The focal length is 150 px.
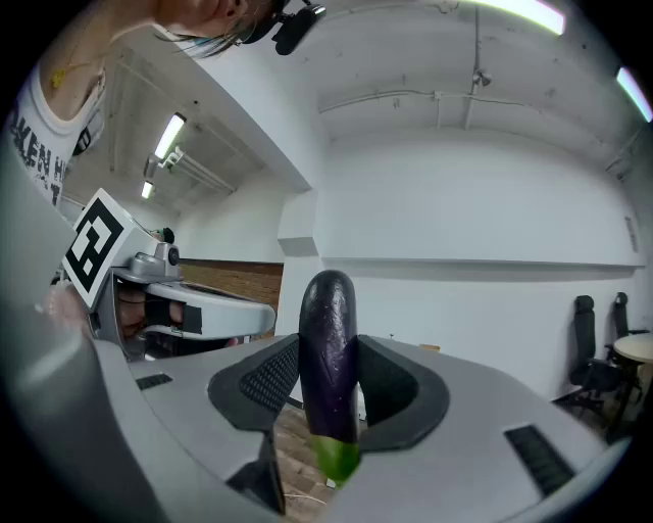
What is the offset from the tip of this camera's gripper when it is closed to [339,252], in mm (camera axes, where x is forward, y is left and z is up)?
(1315, -112, 114)

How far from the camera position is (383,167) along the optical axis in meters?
1.452

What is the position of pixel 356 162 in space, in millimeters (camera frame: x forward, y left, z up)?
(1609, -333, 1124)

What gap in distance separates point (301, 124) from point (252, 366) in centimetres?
193.0

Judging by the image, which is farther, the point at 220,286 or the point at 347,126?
the point at 220,286

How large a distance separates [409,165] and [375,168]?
1.166 feet

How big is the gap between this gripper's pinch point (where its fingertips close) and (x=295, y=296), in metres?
1.437

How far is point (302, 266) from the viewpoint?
152.7 cm

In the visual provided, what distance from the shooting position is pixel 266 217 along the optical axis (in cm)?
208.9

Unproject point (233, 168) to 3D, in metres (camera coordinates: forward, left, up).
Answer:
(2.628, 1.971, 1.898)

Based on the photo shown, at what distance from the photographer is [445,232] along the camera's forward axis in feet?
3.519

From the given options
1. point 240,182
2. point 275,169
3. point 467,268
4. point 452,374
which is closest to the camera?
point 452,374

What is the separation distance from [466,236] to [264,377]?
58.97 inches

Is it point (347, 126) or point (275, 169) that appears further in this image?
point (347, 126)

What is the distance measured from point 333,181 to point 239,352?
1870 millimetres

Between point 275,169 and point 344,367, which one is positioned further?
point 275,169

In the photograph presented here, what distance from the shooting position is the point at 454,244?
102.2 centimetres

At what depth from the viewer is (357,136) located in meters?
1.722

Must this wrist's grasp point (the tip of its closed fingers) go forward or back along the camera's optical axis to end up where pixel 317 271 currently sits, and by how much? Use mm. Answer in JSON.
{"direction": "forward", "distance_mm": 1336}

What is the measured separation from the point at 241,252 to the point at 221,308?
2384 millimetres

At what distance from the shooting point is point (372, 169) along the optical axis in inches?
58.93

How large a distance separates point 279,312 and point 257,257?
83.5 cm

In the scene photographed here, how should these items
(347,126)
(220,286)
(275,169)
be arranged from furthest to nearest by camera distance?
(220,286) > (347,126) > (275,169)

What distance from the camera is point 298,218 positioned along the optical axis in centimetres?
148.7

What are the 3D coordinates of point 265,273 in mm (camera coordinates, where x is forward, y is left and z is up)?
(2019, 853, -191)

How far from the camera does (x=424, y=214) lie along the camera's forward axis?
3.858 ft

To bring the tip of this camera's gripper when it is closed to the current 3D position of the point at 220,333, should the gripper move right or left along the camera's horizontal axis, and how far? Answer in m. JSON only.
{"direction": "left", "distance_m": 0.068}
